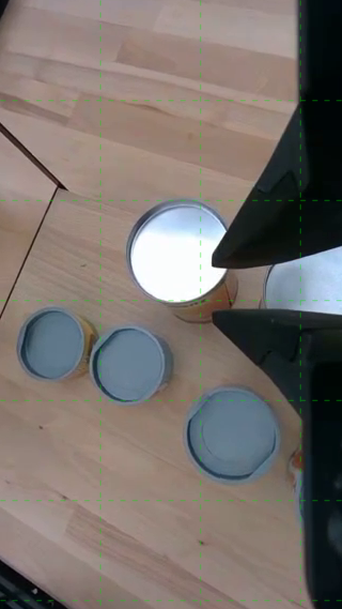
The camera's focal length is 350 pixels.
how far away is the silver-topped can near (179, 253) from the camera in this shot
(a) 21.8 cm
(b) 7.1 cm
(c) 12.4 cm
a
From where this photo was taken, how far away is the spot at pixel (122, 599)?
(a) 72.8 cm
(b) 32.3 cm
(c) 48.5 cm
b
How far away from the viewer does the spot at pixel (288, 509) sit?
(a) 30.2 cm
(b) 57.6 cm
a
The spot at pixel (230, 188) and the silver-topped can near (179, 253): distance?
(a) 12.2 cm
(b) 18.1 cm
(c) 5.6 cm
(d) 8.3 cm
b
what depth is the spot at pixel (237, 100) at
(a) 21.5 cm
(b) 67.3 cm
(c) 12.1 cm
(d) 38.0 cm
d
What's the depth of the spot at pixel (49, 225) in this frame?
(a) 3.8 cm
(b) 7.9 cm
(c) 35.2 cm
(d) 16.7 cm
c
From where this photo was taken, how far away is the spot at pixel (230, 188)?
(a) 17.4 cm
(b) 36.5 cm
b
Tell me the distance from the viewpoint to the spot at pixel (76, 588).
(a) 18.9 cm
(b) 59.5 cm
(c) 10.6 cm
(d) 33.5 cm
d
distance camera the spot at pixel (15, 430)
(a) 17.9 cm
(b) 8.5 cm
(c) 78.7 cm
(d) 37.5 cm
d
